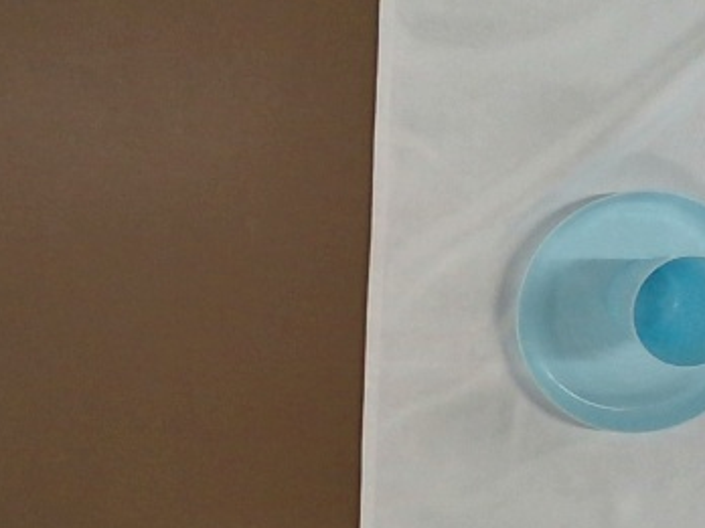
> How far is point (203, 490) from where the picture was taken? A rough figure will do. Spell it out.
Sixty-two centimetres.
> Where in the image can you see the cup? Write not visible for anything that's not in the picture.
(689, 314)
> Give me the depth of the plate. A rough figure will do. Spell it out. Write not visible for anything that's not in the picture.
Sixty-one centimetres.
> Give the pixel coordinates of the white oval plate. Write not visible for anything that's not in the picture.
not visible
